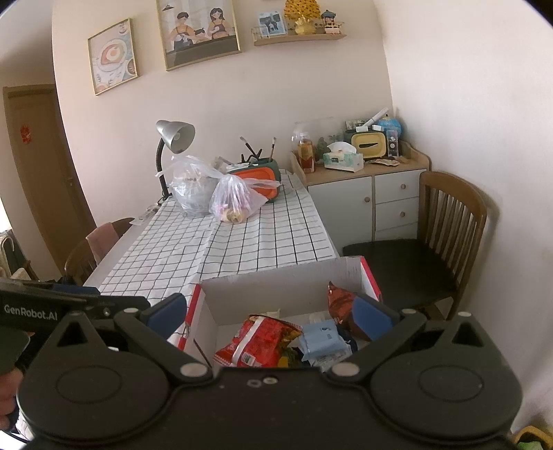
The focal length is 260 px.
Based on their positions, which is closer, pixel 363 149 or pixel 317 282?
pixel 317 282

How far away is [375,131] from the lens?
107.7cm

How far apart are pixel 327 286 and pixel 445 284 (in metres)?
0.703

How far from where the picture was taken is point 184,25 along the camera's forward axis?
0.898 metres

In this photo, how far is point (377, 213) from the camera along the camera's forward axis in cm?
108.0

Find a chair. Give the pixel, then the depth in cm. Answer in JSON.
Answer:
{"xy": [446, 224], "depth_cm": 90.2}

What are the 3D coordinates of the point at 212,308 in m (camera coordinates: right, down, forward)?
(-0.106, 0.129, 0.440)

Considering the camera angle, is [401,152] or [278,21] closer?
[278,21]

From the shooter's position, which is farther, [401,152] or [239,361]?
[401,152]

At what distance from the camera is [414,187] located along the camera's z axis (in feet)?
3.350

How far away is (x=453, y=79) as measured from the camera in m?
0.642

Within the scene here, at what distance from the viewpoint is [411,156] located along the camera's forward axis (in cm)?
107.5

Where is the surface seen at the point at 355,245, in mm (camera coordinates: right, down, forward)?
(391, 43, 1156)

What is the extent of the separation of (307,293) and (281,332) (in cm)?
10.6

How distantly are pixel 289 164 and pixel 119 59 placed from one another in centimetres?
110.0

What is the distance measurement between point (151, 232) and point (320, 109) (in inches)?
38.50

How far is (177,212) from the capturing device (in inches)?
42.47

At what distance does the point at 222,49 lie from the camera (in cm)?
98.9
